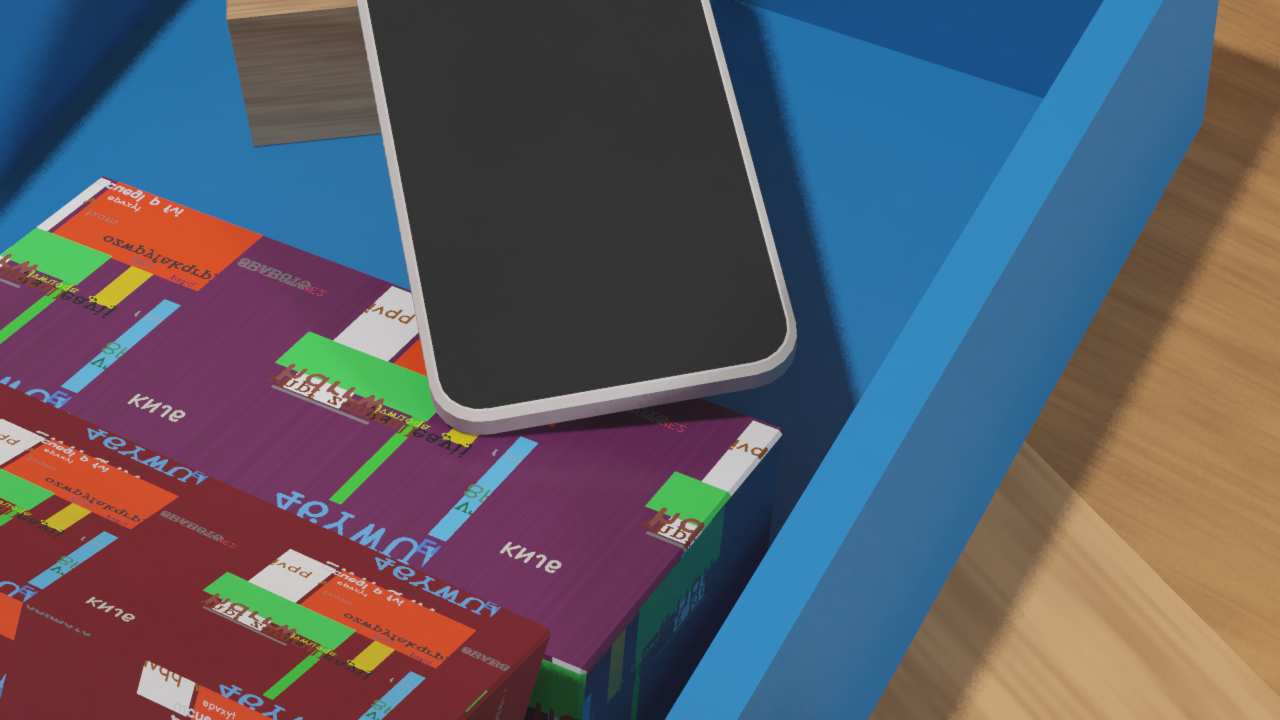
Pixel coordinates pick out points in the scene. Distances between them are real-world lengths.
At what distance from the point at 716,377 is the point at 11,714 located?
0.167 metres

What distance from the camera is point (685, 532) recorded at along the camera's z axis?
1.907 feet

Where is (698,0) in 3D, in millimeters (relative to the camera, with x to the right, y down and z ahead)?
(13, -78, 650)

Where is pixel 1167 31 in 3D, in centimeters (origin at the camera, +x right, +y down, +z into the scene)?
(11.4, -7.1, 65.0)

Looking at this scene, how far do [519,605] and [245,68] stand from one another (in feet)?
0.639

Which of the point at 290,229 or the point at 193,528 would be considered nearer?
the point at 193,528

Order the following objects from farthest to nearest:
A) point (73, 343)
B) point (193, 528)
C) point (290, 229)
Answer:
point (290, 229)
point (73, 343)
point (193, 528)

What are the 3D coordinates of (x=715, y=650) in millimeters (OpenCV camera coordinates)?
(13, 52, 534)

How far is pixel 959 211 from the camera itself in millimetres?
698

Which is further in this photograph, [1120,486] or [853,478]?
[1120,486]

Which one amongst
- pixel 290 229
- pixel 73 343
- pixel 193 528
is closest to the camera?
pixel 193 528

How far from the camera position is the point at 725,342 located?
603mm

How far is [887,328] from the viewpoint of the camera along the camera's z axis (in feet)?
2.217

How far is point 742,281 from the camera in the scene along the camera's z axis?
24.04 inches

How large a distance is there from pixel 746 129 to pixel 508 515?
16.9cm

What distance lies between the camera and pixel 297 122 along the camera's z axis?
71.8 cm

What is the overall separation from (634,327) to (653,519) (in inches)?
1.70

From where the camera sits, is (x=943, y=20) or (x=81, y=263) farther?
(x=943, y=20)

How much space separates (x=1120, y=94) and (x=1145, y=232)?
0.238ft

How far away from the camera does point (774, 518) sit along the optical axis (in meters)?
0.643

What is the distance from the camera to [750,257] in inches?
24.17

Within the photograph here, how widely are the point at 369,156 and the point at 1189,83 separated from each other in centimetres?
19.3

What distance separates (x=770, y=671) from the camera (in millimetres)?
534
